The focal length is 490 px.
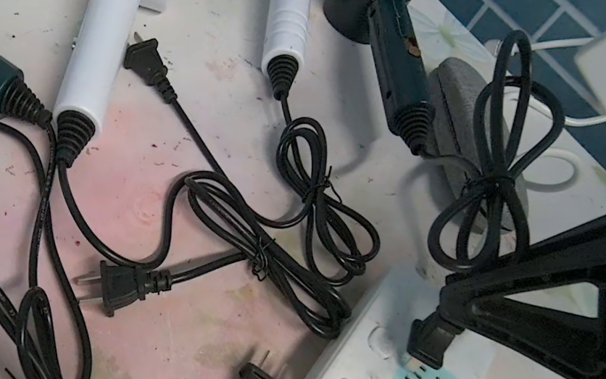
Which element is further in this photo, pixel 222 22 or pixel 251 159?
pixel 222 22

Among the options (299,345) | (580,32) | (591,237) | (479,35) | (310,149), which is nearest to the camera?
(591,237)

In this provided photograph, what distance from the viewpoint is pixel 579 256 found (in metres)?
0.226

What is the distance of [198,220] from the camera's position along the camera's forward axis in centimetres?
31.2

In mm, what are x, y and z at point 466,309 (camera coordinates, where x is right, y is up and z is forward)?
(72, -54, 248)

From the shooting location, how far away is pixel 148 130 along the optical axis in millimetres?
333

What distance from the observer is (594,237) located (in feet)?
0.796

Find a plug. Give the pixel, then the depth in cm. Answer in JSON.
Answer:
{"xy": [425, 346], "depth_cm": 26.8}

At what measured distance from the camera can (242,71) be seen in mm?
409

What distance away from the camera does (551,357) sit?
233 mm

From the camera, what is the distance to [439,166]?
0.452 meters

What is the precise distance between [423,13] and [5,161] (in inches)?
17.68

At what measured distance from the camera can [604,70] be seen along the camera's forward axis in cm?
19.2

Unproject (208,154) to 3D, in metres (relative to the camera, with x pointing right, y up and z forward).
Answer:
(-0.067, 0.022, 0.343)

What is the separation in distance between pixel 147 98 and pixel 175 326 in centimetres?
16.3

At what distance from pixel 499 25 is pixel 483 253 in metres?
0.442

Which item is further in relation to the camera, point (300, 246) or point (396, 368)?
point (300, 246)

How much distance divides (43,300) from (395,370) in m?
0.196
